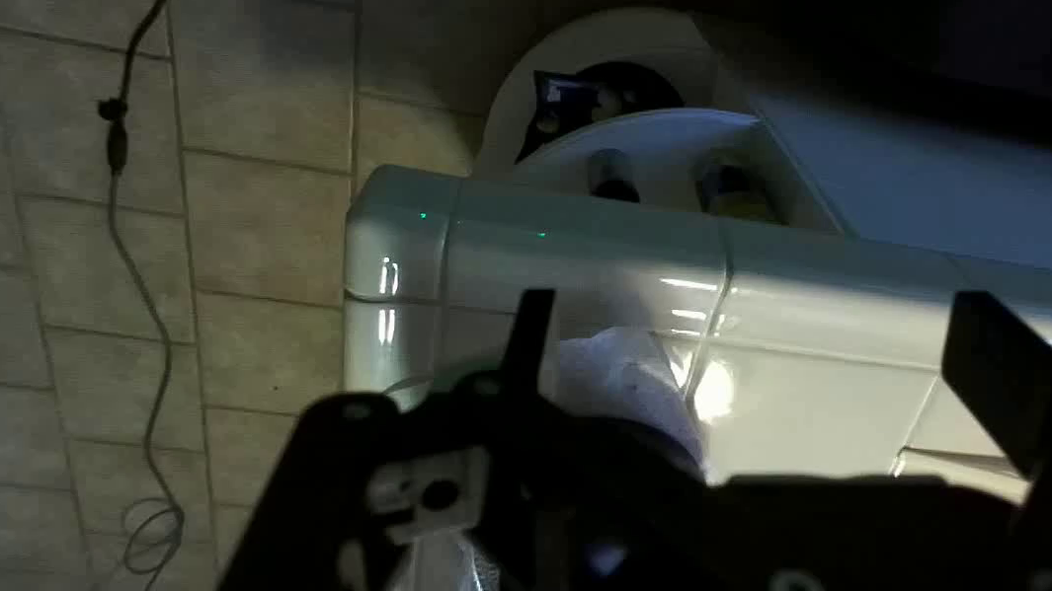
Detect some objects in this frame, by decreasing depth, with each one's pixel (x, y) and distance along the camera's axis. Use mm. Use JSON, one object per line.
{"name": "white corner shelf", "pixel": [664, 147], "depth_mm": 696}
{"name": "small dark bottle", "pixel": [609, 175], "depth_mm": 651}
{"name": "small dark bottle", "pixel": [724, 185], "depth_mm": 646}

